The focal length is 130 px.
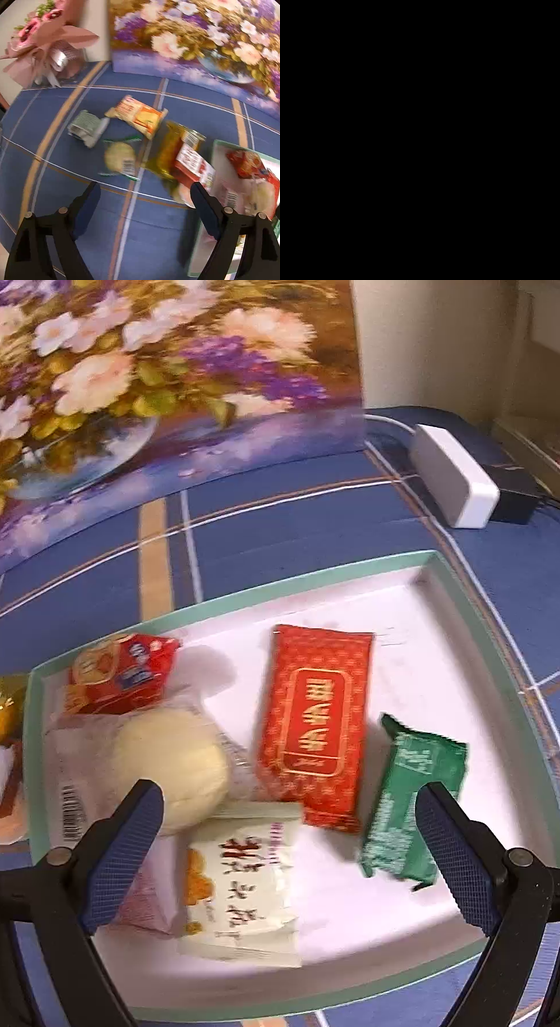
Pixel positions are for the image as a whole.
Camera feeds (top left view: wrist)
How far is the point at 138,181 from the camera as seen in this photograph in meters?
0.207

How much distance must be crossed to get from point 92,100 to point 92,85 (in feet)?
0.219

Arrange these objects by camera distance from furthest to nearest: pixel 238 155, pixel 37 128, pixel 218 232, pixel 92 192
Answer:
1. pixel 37 128
2. pixel 238 155
3. pixel 92 192
4. pixel 218 232

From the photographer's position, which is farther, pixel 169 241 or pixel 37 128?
pixel 37 128

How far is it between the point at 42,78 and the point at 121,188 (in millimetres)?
373

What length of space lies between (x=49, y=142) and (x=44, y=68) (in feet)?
0.689

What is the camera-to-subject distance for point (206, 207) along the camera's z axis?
0.240 feet

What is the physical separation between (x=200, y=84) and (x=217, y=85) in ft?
0.156

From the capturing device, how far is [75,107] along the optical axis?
297mm

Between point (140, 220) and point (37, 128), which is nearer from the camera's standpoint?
point (140, 220)

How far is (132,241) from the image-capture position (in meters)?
0.160

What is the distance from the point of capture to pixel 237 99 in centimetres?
29.0

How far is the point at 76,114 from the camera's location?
285 millimetres

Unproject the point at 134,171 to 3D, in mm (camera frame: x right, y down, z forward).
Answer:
(-9, 51, 216)

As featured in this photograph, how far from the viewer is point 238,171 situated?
163 millimetres

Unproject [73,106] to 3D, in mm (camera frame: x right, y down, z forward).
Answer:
(-170, -88, 299)

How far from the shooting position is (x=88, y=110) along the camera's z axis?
288mm
